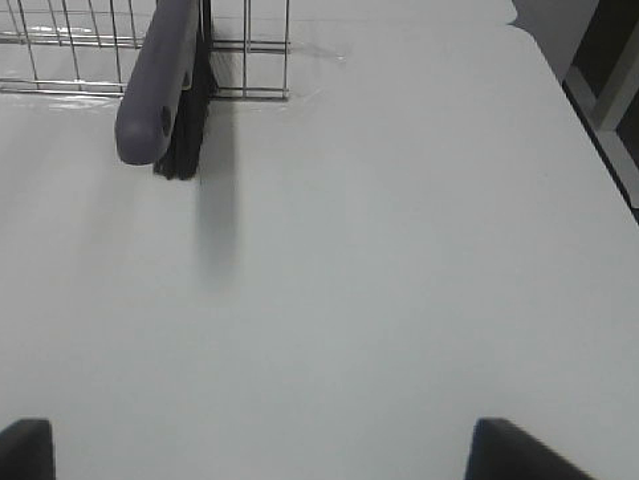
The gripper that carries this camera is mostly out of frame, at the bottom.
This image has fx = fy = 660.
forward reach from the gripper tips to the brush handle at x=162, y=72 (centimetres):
32.0
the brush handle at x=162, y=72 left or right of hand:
left
